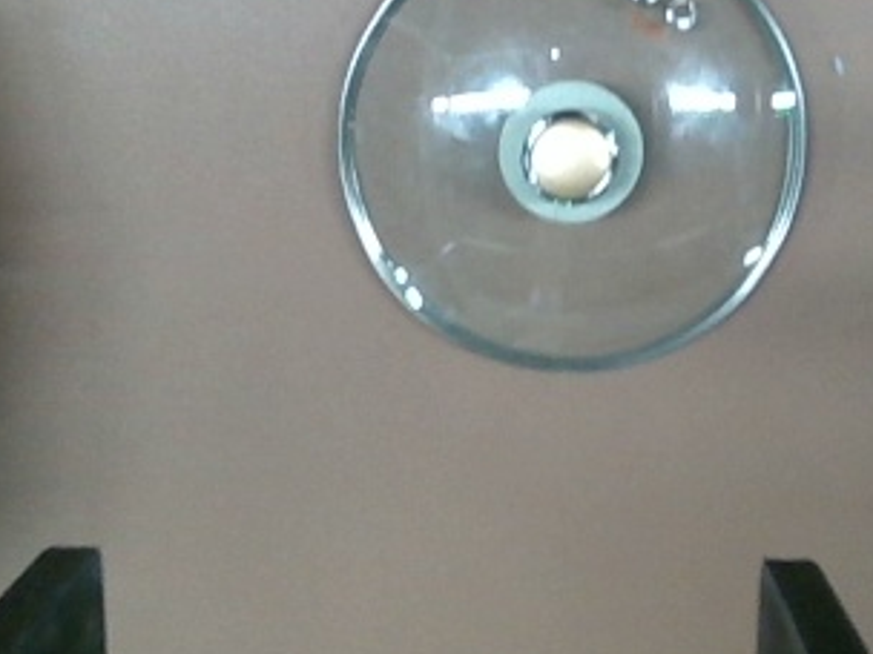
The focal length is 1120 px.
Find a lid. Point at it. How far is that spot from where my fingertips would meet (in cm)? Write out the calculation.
Where the fingertips would meet: pixel (433, 619), depth ~ 16.4 cm
Lid: pixel (572, 139), depth ~ 52.6 cm
Forward = object depth - fingertip depth = 52.6 - 16.4 = 36.2 cm
Right of the fingertips ~ 4.3 cm
Down from the fingertips ~ -9.0 cm
Total distance = sqrt(forward**2 + right**2 + down**2) = sqrt(36.2**2 + 4.3**2 + (-9.0)**2) = 37.5 cm
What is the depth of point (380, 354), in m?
0.60
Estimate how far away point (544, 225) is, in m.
0.59
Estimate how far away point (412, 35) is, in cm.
57.5
